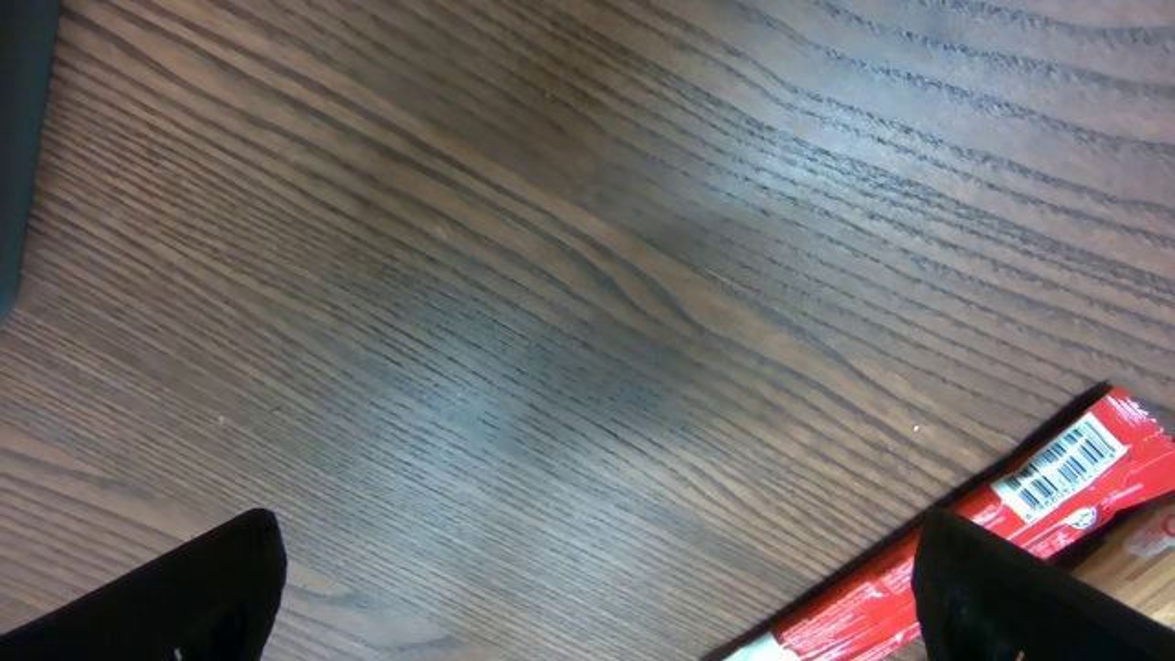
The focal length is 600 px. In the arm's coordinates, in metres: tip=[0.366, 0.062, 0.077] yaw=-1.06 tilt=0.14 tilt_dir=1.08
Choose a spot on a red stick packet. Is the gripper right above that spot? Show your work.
Red stick packet: pixel (1098, 469)
Where the gripper would land: (609, 353)
Error right in the picture: about 0.140 m
Error up in the picture: about -0.028 m
Picture right, in the arm's axes = (cos(yaw), sin(yaw)) = (cos(-1.06), sin(-1.06)) = (0.489, -0.872)
Picture up, in the arm's axes = (-sin(yaw), cos(yaw)) = (0.872, 0.489)
Move = error right * picture right + error up * picture up = 0.140 * (0.489, -0.872) + (-0.028) * (0.872, 0.489) = (0.044, -0.136) m
Goal = tip + move = (0.366, 0.062) + (0.044, -0.136) = (0.410, -0.074) m
Length of the move = sqrt(0.044^2 + (-0.136)^2) = 0.143 m
Lined up (within 0.02 m)? 0.143 >= 0.02, so no
